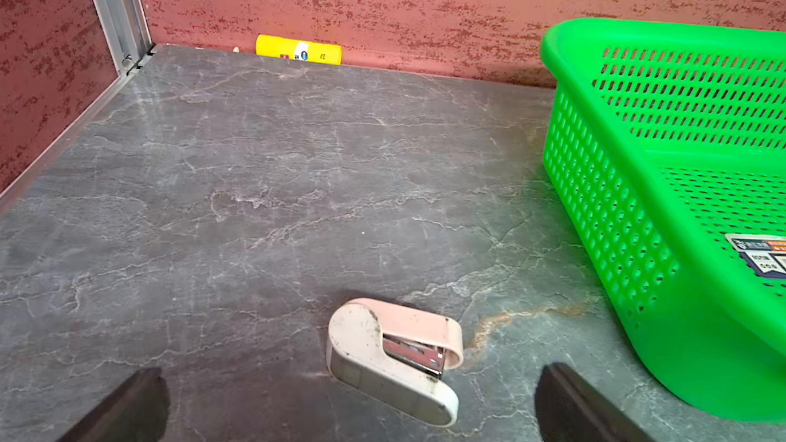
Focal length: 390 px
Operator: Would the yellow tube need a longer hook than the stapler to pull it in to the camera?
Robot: Yes
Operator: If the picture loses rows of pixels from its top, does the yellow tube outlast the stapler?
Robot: No
